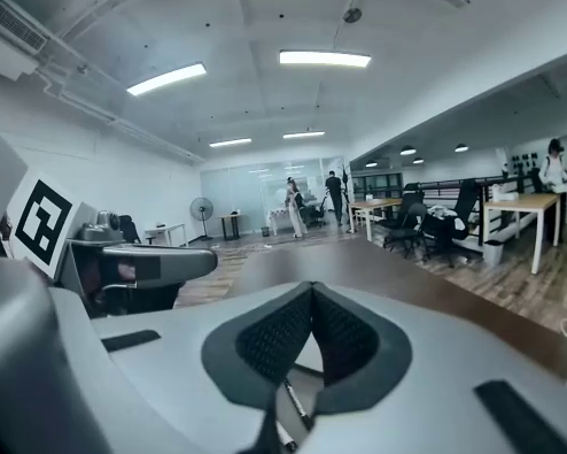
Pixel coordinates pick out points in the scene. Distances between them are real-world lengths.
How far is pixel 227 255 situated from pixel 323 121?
489.6 cm

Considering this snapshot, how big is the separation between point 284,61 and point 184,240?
524.6 cm

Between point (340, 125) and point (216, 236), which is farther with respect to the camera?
point (216, 236)

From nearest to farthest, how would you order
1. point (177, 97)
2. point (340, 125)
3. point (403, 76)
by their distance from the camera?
point (403, 76) → point (177, 97) → point (340, 125)

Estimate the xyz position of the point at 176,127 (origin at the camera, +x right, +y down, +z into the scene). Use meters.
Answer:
(-3.308, -2.808, 4.339)

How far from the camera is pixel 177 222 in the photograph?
4.806 meters

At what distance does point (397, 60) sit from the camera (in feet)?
5.913

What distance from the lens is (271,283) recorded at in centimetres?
73.3

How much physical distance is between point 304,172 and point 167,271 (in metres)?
5.703

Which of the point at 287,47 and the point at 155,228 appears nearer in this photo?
the point at 287,47

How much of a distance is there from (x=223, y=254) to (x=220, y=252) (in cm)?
27.4

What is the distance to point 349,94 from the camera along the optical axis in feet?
10.583

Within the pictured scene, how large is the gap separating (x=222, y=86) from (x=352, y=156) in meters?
4.293

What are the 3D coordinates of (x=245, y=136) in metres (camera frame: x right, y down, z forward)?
(-1.358, -2.955, 5.279)

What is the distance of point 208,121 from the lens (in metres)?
4.345

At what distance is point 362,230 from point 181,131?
19.832 ft

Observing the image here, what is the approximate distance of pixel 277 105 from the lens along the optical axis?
383.4 centimetres

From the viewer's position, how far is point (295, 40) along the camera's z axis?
5.805 ft

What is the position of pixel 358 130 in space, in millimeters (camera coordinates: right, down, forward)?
(2120, -2766, 4176)

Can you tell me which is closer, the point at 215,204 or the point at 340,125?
the point at 340,125

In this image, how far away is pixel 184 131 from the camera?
474.2 cm

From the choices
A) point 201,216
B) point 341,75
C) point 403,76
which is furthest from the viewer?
point 201,216

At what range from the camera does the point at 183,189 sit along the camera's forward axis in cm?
510.3
